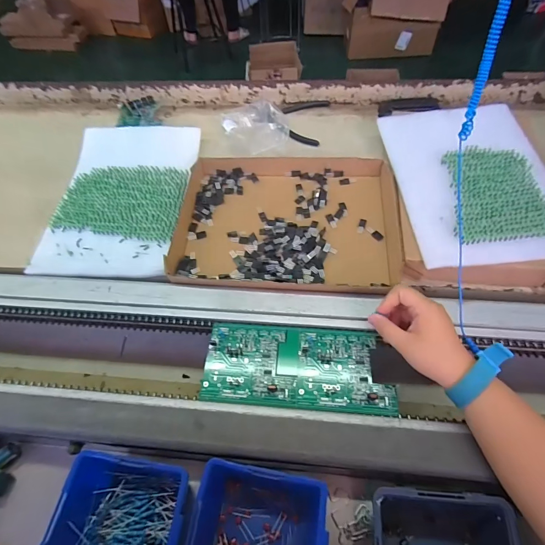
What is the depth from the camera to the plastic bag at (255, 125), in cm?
58.6
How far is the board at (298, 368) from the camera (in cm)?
39.1
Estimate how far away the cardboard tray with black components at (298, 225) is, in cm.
50.6
